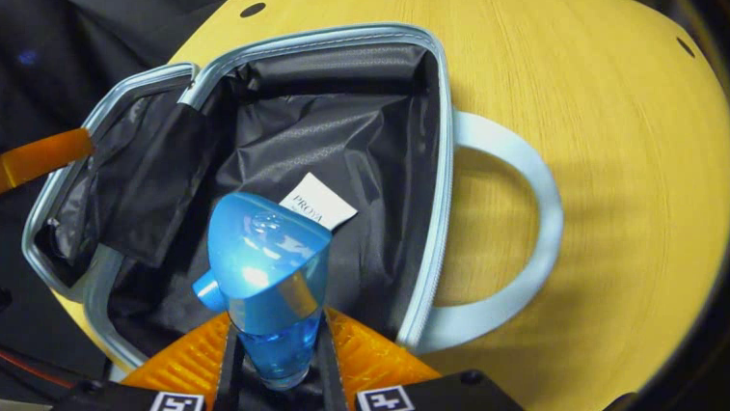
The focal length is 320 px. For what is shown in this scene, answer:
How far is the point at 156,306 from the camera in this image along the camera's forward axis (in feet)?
0.722

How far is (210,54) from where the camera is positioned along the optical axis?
0.399 metres

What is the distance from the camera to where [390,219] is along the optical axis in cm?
22.7

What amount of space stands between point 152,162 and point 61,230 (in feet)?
0.730

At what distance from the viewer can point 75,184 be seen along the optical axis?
0.953 ft

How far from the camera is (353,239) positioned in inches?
9.00

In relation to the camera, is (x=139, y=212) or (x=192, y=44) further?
(x=192, y=44)

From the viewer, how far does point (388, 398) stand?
0.221 ft

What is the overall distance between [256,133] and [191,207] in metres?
0.106

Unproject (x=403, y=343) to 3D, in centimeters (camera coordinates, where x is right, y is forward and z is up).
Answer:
(2.3, 13.7, -7.5)

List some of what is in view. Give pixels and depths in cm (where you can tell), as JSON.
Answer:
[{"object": "pale loop handle", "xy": [550, 213]}, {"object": "yellow wooden table", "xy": [623, 66]}, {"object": "blue-and-white tube", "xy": [268, 262], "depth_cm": 7.7}, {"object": "pale blue suitcase", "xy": [442, 114], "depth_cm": 18.4}]

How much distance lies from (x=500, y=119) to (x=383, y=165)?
121 millimetres

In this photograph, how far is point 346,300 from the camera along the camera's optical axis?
21.1 cm

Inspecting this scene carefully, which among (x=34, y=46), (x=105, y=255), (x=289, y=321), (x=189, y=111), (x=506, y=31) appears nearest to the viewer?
(x=289, y=321)

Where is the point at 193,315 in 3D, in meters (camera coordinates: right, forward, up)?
(-0.134, 0.214, -0.109)

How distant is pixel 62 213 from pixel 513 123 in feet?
1.804

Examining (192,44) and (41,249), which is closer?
(41,249)

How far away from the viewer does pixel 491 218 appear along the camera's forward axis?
218 millimetres
